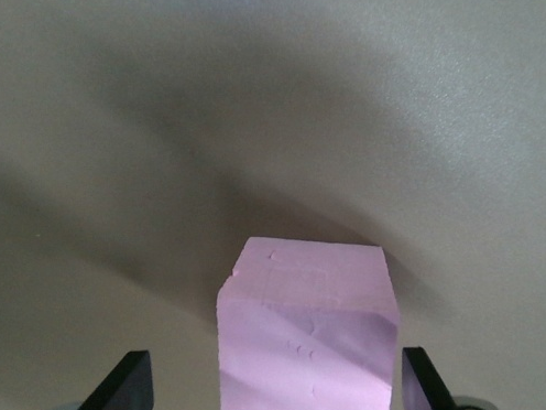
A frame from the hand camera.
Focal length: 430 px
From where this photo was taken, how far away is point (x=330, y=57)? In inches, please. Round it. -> about 7 in
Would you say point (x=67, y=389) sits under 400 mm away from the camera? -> yes
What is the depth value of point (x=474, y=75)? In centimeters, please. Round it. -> about 17 cm
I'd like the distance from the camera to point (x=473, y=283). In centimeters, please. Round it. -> about 19 cm
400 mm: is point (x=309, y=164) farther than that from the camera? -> no
